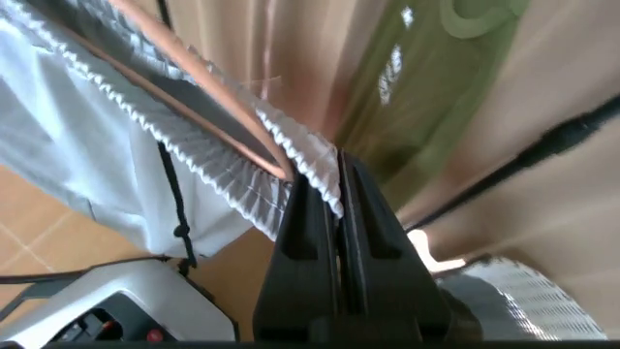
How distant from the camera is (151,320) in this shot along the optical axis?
26.04 inches

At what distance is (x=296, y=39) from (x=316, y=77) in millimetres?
102

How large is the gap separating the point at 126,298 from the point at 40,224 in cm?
57.0

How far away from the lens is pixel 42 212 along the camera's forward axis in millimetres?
1004

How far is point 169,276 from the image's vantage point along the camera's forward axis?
728mm

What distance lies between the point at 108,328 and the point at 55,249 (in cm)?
47.4

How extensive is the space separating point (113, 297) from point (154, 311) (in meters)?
0.101

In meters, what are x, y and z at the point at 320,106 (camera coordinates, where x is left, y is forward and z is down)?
(-0.036, 0.861, -0.189)

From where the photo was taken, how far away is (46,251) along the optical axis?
3.158 feet

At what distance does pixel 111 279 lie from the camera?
27.02 inches

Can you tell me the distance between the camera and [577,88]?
485 millimetres

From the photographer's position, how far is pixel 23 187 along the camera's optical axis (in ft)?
3.384

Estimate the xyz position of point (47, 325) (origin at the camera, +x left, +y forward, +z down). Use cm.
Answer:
(54.0, 64.1, 31.4)

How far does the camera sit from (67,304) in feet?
2.149

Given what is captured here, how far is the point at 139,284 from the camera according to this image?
690 mm

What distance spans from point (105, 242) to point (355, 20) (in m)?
0.995

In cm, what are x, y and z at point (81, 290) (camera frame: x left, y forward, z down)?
(49.0, 67.1, 25.2)
